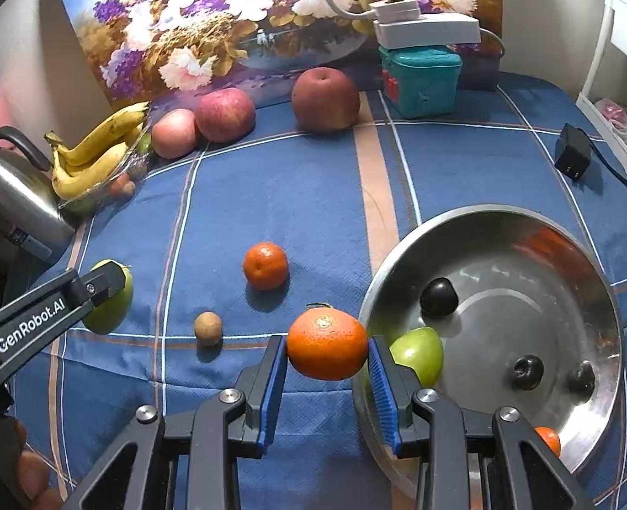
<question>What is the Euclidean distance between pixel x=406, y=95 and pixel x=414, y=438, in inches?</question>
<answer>12.7 in</answer>
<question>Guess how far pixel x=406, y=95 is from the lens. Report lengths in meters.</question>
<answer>0.270 m, roughly.</answer>
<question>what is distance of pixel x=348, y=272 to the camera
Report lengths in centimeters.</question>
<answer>22.1 cm.</answer>
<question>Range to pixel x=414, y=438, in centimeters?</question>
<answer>Depth: 6.0 cm.</answer>
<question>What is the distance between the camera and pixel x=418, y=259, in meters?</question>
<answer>It's about 0.195 m away.</answer>
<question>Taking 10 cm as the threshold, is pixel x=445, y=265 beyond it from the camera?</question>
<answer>yep</answer>
